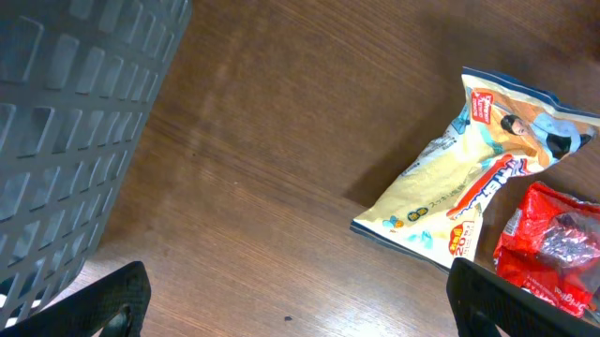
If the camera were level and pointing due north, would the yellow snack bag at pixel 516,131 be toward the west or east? east
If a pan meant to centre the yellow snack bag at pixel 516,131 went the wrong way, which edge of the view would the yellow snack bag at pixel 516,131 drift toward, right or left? right
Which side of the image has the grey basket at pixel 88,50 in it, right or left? left
